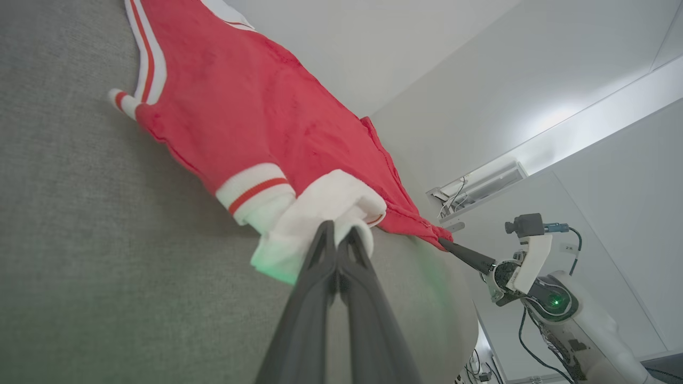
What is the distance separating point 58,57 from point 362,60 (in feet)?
1.871

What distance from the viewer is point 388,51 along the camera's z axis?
0.617m

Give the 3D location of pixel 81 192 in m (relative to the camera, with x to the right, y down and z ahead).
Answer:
(-0.126, 0.004, 0.122)

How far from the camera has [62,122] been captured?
5.10 inches

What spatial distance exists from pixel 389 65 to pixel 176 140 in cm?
61.5

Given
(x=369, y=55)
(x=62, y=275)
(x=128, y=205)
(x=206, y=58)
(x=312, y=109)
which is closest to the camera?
(x=62, y=275)

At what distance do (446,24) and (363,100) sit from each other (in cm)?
26.6

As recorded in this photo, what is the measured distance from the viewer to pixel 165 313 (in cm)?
12.7

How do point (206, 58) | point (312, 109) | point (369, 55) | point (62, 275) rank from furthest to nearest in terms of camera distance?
point (369, 55) > point (312, 109) > point (206, 58) > point (62, 275)

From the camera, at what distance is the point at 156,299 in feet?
0.416

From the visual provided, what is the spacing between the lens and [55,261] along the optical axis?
0.105 metres

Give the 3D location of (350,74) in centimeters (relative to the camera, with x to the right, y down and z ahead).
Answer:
(2.7, -27.6, 64.8)

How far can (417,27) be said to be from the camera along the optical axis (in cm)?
58.0

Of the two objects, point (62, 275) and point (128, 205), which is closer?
point (62, 275)

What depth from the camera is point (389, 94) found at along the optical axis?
745 mm

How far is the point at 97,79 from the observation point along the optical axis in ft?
0.509

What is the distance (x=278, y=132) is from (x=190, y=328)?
7.12 inches

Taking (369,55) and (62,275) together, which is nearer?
(62,275)

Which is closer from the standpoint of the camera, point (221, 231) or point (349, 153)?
point (221, 231)

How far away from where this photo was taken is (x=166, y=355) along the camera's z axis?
0.120 meters

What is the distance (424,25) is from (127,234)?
66.5 cm

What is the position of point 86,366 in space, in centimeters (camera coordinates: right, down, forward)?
(-10.3, 7.4, 9.8)
